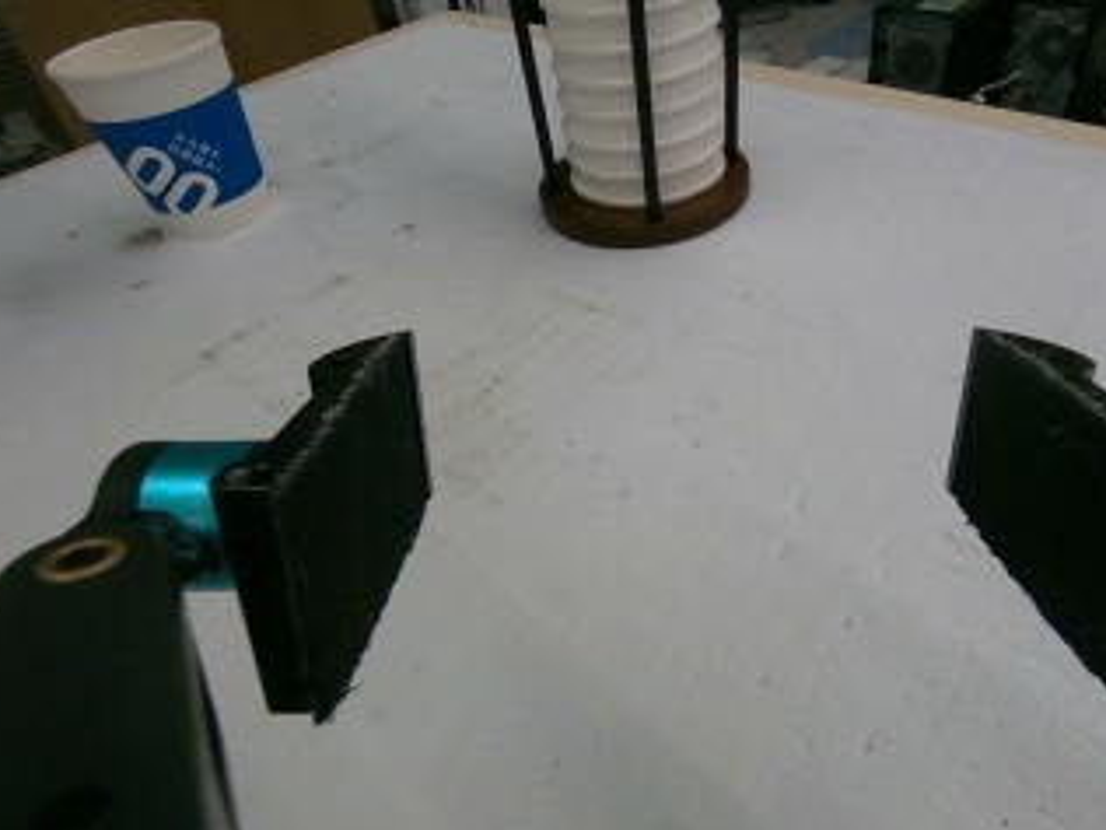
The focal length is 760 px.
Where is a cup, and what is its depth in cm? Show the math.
Location: (141, 78)
Endpoints: (109, 152), (242, 110)
Size in the image = sqrt((242 - 109)**2 + (152 - 110)**2) = 139 px
Real size ~ 6.7 cm
Distance = focal length * real size / size in the image = 760 * 6.7 / 139 = 36.6 cm
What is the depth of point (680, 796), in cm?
17.6
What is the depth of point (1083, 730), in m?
0.18
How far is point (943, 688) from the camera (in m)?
0.19
